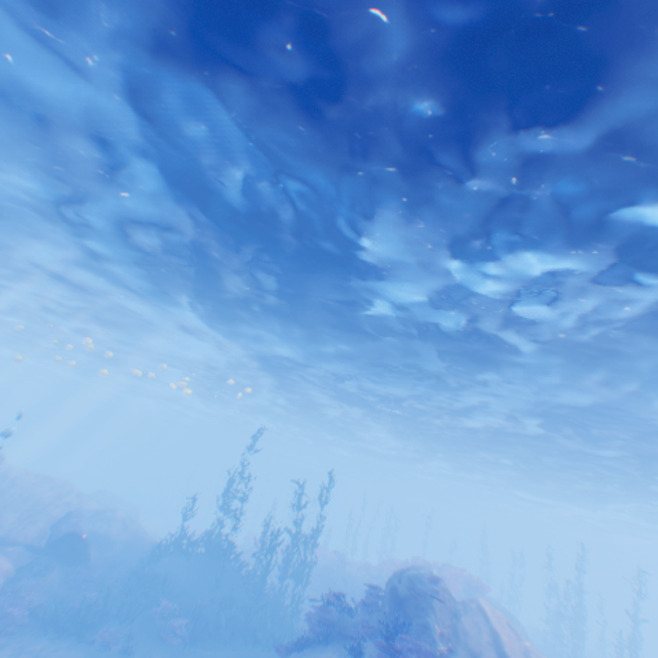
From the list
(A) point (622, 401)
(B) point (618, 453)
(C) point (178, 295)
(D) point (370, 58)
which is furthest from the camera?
(B) point (618, 453)

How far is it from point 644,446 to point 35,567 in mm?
29387

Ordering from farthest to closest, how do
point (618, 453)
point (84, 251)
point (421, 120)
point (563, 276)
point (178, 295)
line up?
1. point (618, 453)
2. point (178, 295)
3. point (84, 251)
4. point (563, 276)
5. point (421, 120)

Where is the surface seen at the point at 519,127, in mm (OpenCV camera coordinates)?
(3478, -3684, 7671)

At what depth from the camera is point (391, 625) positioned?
1242 cm

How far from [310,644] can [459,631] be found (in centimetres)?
478

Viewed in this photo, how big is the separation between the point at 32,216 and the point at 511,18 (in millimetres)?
18040

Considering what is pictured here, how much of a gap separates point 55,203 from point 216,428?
6471 cm

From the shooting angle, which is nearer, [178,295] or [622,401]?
[622,401]

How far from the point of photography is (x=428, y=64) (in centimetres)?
709

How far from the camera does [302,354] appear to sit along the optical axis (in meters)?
24.1

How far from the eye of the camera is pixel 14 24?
29.2 ft

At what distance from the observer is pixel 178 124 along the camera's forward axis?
10.2 metres

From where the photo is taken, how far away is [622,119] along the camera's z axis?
6962 mm

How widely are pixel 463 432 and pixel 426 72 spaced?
27.2 m

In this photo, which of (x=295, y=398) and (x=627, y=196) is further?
(x=295, y=398)

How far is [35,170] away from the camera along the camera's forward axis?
14024mm

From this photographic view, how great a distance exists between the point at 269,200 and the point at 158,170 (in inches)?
124

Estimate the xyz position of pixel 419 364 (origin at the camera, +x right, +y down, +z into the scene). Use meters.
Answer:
(4.24, 1.58, 20.44)

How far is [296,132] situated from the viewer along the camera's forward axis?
30.8 ft

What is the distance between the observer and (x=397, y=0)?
20.8ft

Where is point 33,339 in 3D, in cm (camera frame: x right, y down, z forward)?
(-2792, 82, 4337)

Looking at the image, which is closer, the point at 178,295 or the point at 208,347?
the point at 178,295
